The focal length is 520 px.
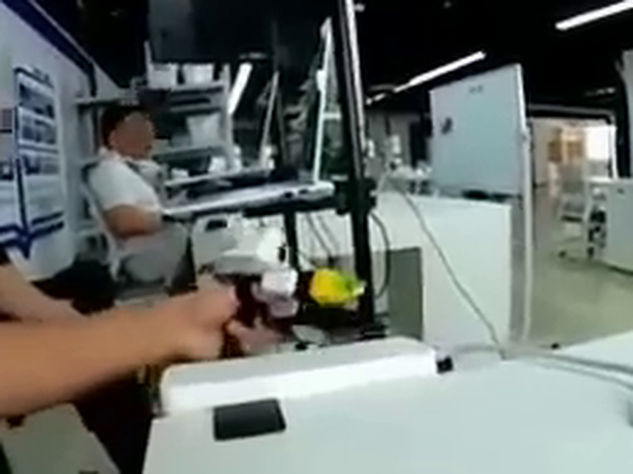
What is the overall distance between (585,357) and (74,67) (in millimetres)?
5162

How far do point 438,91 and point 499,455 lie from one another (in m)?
2.76

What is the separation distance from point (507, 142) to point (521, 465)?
2156 millimetres

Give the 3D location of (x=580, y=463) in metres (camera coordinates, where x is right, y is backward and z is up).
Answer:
(0.153, -0.247, -0.126)

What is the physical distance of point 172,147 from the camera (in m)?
4.55

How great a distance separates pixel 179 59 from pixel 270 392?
3.749 feet

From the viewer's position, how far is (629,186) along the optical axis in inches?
137.41

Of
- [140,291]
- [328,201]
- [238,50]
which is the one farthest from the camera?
[140,291]

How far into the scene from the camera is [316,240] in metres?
1.76

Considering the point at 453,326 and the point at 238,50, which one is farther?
the point at 453,326

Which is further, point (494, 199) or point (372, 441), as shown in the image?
point (494, 199)

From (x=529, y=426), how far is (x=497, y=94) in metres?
2.21

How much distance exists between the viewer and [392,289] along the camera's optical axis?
1861mm

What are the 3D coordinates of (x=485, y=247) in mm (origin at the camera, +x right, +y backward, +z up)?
(644, -1902, -34)

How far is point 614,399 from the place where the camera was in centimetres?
31.4

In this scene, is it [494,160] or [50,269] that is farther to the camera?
[50,269]

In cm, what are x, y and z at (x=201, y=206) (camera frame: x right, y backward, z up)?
(-17.7, -78.2, 4.9)

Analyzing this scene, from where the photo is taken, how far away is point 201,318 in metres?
0.45

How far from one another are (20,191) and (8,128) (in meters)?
0.43

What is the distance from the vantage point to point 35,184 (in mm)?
3225

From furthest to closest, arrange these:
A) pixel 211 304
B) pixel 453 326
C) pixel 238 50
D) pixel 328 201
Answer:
pixel 453 326
pixel 238 50
pixel 328 201
pixel 211 304

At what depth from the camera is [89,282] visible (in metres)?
1.31

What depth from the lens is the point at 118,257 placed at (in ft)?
7.28
